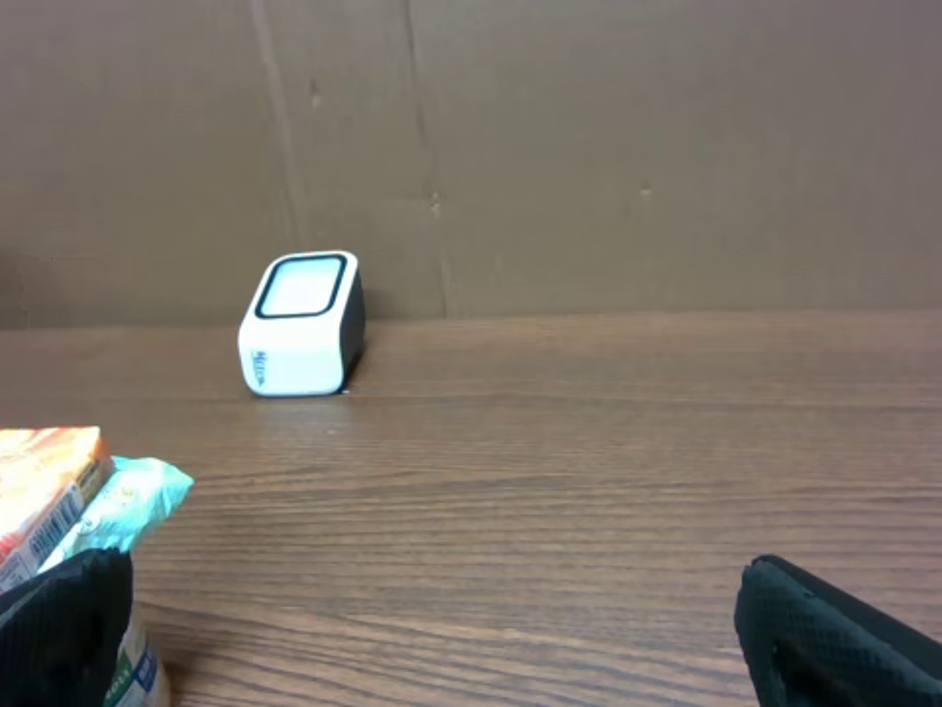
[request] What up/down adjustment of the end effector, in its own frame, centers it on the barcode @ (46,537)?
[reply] 3.2 inches down.
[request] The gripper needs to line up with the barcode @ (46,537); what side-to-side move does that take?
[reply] 5.5 inches to the left.
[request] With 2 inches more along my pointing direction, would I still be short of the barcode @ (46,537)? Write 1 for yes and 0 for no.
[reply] 1
